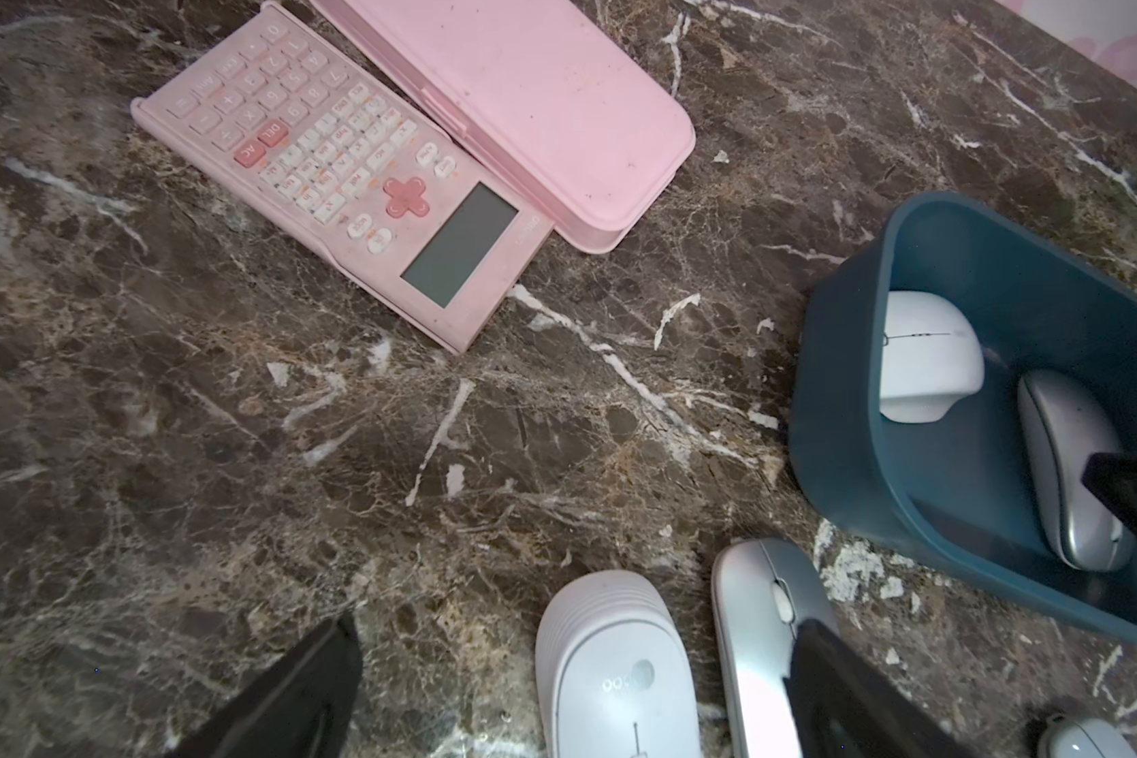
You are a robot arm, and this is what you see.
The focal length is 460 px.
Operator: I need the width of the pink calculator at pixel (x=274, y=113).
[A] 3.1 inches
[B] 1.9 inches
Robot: A
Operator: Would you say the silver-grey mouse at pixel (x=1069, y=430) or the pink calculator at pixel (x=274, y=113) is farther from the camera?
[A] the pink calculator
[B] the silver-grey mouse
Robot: B
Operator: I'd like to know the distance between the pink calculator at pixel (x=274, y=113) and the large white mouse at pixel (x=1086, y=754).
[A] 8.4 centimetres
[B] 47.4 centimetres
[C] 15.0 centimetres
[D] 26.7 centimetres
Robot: B
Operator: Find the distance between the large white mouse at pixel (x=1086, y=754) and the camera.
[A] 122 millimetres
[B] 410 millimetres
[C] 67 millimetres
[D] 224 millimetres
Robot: D
